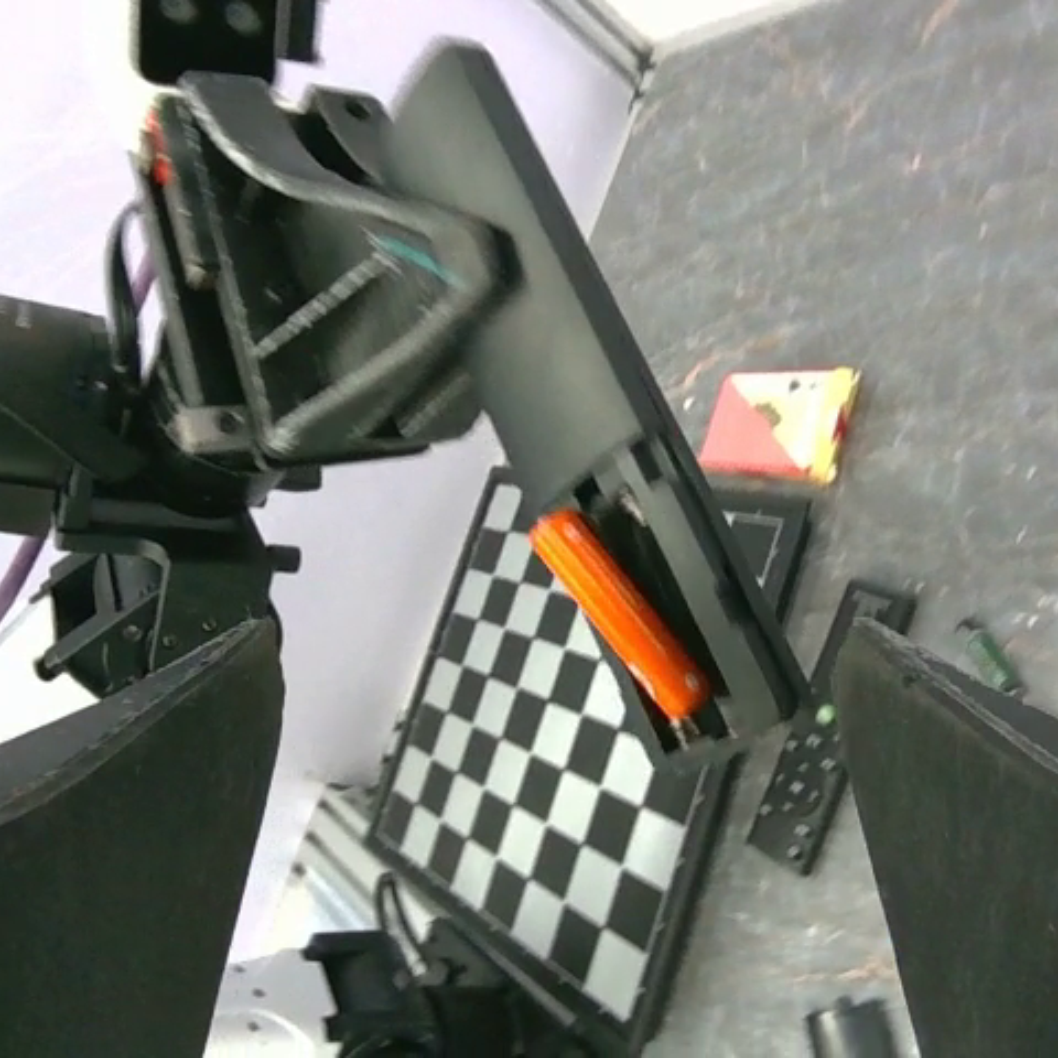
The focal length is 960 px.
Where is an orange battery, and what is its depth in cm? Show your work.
Location: (569, 549)
Endpoints: (546, 517), (694, 711)
Span in pixels = √((694 - 546)² + (711 - 517)²) = 244 px
Physical span ≈ 4.4 cm
Distance from the camera = focal length · physical span / span in pixels = 960 · 4.4 / 244 = 17.3 cm
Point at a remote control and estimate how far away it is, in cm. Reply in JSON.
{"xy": [796, 805], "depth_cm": 48.4}
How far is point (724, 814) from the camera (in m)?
0.527
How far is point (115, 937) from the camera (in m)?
0.093
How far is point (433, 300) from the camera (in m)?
0.193
